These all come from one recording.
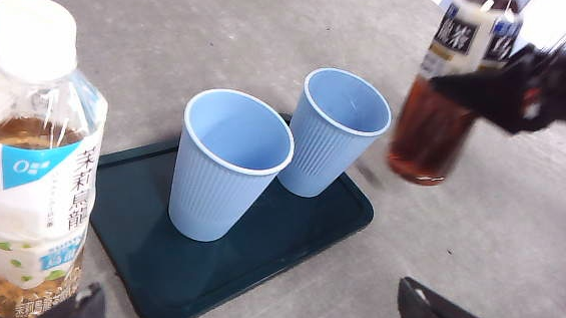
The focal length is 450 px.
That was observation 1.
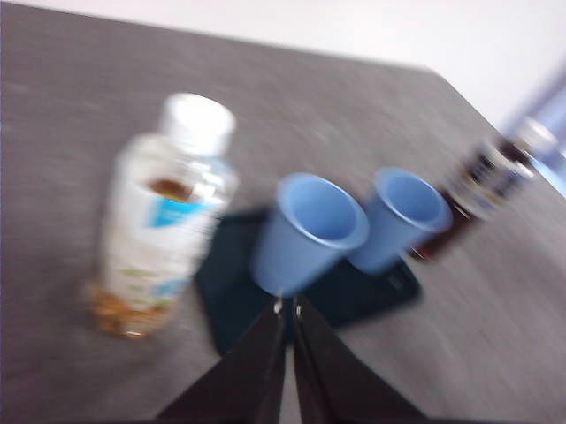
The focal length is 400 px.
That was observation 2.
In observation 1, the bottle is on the left.
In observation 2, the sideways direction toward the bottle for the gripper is left.
